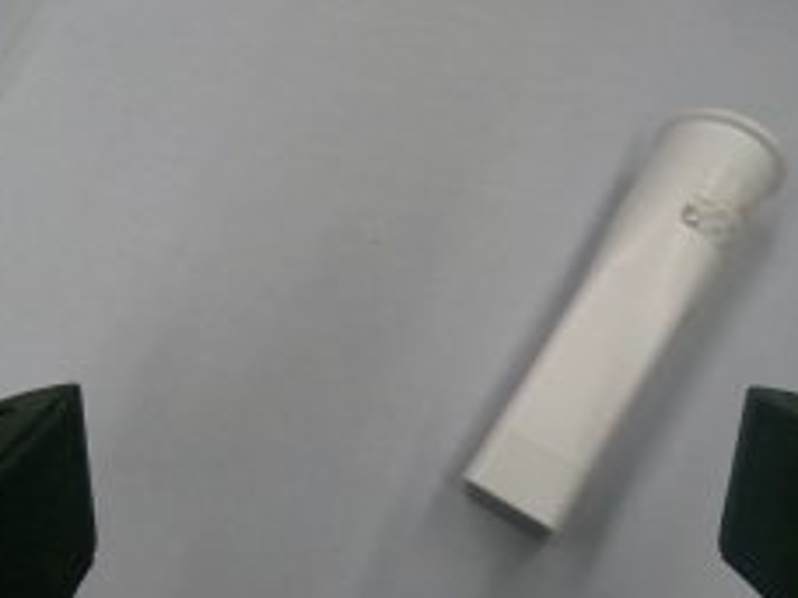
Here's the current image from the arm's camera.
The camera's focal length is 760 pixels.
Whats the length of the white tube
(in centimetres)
It's 9.3 centimetres long.
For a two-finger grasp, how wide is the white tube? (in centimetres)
Around 2.0 centimetres across.
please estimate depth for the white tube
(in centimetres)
Somewhere near 14.7 centimetres.
